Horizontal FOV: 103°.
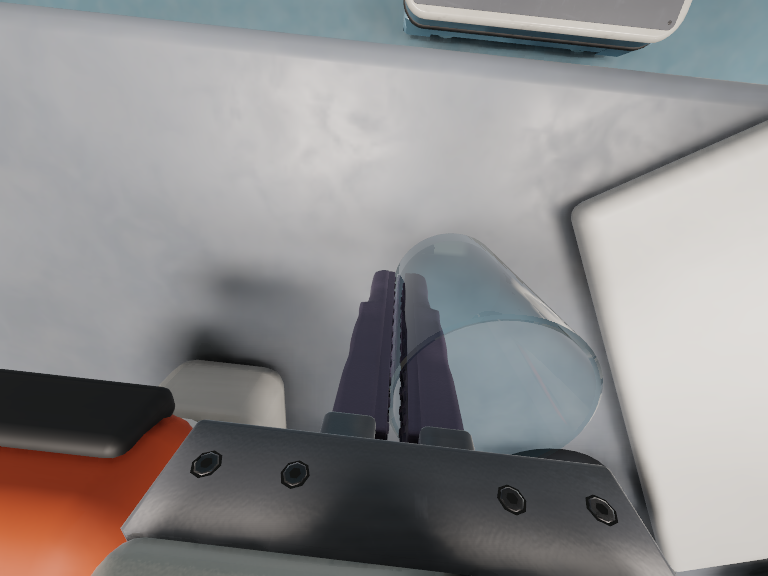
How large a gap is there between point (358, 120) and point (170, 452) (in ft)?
0.642

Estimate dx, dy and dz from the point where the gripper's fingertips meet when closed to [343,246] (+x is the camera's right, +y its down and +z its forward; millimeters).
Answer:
(-39, -30, 65)

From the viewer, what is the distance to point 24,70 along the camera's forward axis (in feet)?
0.633

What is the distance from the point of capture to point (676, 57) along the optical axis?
2.630 feet

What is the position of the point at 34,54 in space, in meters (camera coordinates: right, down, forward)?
(-0.214, -0.143, 0.189)

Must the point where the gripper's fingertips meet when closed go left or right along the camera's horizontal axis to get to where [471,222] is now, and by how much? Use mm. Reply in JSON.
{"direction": "right", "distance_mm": 55}

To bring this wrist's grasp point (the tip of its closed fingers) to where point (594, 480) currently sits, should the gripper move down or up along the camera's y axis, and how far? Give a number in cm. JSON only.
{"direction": "down", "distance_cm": 3.7}

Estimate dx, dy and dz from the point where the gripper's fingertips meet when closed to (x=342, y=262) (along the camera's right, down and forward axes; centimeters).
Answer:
(-4.0, -1.9, 7.1)

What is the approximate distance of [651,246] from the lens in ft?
0.643

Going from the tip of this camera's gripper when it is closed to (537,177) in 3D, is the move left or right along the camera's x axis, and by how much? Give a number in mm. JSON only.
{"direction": "right", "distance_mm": 94}

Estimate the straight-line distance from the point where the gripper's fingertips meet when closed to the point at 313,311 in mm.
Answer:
115

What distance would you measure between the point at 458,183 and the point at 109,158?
242mm

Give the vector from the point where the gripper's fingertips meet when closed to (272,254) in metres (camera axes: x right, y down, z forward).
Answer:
(-0.094, -0.025, 0.071)

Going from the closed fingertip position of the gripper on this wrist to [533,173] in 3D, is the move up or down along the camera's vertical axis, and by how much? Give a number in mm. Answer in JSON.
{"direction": "up", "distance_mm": 75}

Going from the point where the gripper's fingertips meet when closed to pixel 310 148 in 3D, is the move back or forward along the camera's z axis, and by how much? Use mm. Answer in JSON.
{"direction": "forward", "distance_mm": 36}

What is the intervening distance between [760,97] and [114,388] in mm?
364

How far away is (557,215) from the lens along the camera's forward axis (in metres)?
0.215

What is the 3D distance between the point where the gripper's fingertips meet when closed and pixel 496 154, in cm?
11.2

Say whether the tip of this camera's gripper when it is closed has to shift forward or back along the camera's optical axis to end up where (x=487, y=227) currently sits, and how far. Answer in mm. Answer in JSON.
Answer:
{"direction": "forward", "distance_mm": 53}

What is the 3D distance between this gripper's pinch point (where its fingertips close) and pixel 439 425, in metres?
0.098
